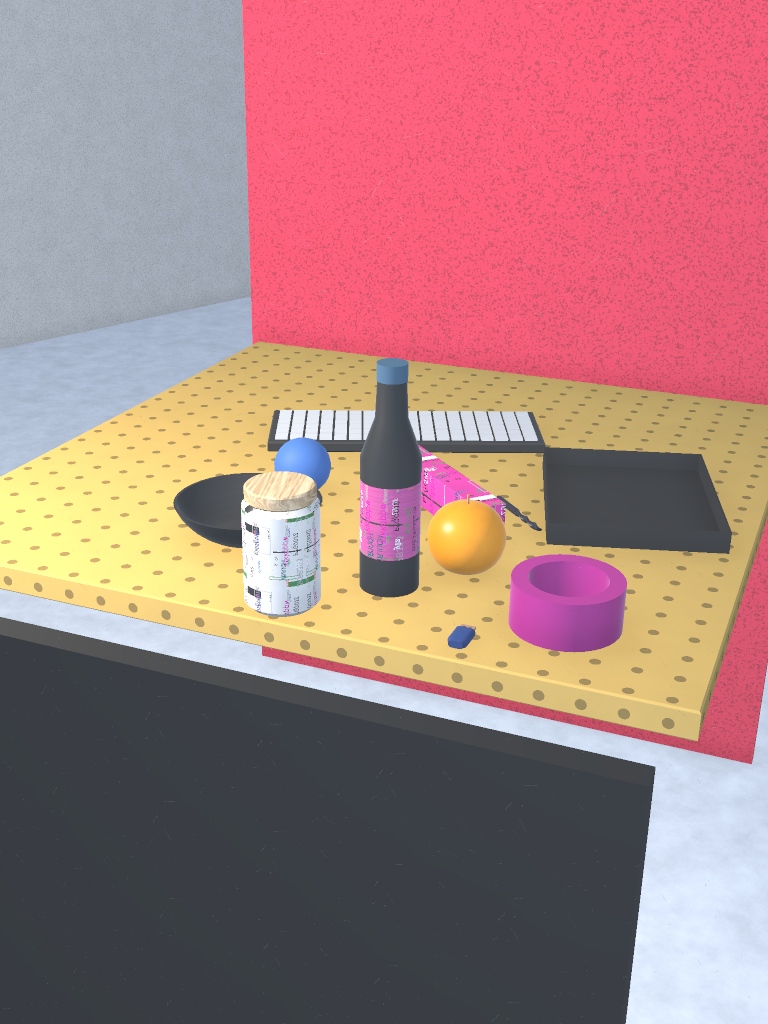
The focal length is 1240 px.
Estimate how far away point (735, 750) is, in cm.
202.3
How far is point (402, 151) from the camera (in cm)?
187.1
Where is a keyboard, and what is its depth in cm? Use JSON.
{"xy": [425, 425], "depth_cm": 164.9}
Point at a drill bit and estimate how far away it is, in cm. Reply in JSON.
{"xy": [519, 514], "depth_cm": 140.4}
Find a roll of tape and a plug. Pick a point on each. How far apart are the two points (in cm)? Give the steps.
Roll of tape: pixel (567, 614), depth ≈ 111.4 cm
Plug: pixel (461, 636), depth ≈ 113.2 cm
Gap in the image plane ≈ 9.6 cm
Depth gap = 113.2 - 111.4 = 1.8 cm
Straight-line distance = √(gap in the image plane² + depth gap²) = √(9.6² + 1.8²) = 9.8 cm
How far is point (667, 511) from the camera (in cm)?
142.5
